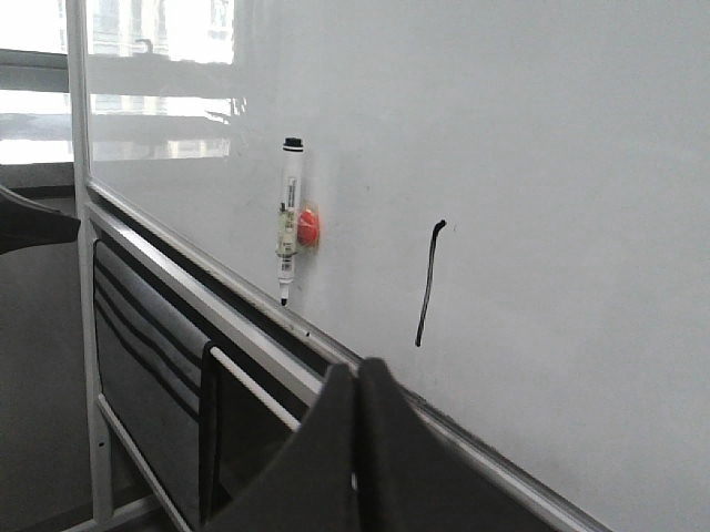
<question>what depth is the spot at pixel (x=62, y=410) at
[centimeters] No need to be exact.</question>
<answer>Roughly 104 centimeters.</answer>
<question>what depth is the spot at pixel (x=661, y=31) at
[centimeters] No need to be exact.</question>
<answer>Roughly 23 centimeters.</answer>
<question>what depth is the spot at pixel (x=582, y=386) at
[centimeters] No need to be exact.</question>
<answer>Roughly 28 centimeters.</answer>
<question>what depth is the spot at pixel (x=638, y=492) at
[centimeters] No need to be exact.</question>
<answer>Roughly 26 centimeters.</answer>
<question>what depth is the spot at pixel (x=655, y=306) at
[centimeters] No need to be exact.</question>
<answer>Roughly 24 centimeters.</answer>
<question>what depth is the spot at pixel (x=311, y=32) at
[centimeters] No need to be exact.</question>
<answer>Roughly 40 centimeters.</answer>
